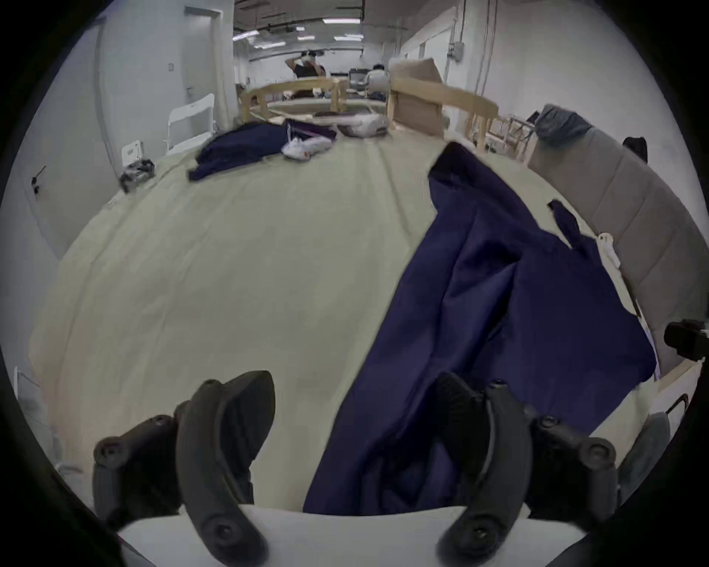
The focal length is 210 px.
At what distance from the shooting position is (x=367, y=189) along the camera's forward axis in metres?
0.304

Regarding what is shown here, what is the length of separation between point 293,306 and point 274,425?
9.5 cm

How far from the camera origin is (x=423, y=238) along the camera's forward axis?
0.232m

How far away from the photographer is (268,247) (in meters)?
0.217

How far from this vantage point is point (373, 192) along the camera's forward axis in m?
0.299

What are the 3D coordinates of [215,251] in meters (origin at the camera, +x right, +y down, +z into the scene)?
(-0.164, -0.039, 0.211)

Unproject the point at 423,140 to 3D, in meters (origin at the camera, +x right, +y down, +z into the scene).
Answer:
(0.233, -0.489, 0.580)

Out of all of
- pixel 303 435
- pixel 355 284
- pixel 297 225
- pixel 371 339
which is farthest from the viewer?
pixel 297 225

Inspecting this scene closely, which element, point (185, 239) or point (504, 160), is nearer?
point (185, 239)

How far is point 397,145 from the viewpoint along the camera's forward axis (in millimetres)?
497

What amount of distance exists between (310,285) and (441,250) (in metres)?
0.141

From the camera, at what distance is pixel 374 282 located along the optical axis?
19.3cm

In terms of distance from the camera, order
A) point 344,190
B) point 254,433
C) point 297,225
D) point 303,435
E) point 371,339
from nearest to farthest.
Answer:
point 254,433 < point 303,435 < point 371,339 < point 297,225 < point 344,190

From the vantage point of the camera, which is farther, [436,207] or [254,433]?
[436,207]

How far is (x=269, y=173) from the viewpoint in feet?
1.122

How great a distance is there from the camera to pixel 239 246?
0.710ft

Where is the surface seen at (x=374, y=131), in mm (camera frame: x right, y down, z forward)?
(62, -468, 530)

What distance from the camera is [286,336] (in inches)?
6.11

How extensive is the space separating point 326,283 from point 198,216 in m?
0.250

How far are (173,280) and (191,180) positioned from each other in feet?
1.093

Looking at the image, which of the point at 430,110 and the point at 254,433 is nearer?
the point at 254,433

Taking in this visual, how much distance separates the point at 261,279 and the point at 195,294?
2.91 inches

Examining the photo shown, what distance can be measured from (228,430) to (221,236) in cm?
24.4
